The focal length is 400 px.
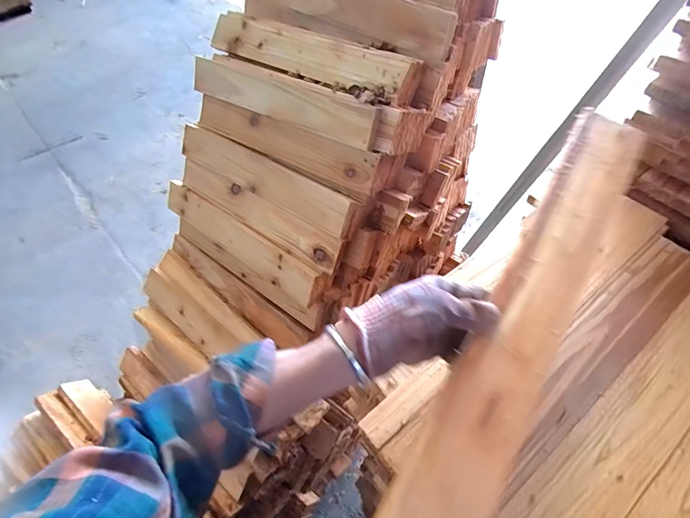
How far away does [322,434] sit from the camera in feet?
2.959

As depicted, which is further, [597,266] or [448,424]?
[597,266]

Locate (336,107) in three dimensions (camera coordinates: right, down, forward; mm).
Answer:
(-16, -261, 689)

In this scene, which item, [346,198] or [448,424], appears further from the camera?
[346,198]

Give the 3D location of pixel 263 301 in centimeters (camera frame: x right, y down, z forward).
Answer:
(-17.2, 9.0, 84.2)

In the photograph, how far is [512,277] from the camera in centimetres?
38.3

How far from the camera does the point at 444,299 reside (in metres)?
0.349

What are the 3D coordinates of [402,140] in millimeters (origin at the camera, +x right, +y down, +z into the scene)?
(96, -198, 670)

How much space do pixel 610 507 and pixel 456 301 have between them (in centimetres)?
23.2

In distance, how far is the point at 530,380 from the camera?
1.143 feet

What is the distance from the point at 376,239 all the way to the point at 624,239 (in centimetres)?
37.6

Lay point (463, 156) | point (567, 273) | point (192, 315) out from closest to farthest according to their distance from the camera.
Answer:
point (567, 273) → point (463, 156) → point (192, 315)

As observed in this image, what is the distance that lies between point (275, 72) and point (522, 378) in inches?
27.18

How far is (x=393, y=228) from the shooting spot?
0.730 meters

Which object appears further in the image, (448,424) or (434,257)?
(434,257)

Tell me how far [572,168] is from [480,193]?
1.897 metres

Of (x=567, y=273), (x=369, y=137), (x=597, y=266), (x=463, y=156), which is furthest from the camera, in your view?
(x=463, y=156)

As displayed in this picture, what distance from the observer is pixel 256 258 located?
2.726ft

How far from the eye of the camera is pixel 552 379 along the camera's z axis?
1.395 feet

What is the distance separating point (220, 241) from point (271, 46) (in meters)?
0.417

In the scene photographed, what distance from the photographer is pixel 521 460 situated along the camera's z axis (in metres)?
0.383

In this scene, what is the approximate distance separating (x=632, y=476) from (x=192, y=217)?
2.939 ft

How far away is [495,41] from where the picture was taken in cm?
72.1
